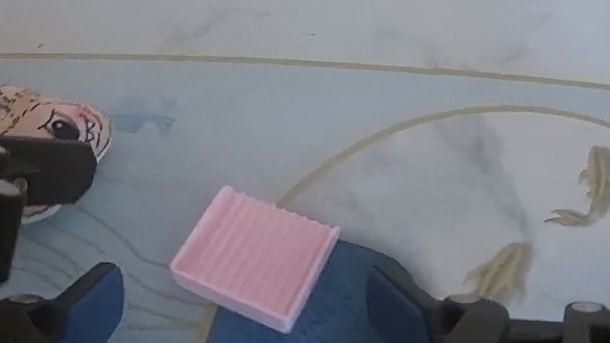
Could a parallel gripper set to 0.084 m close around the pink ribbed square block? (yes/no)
Yes
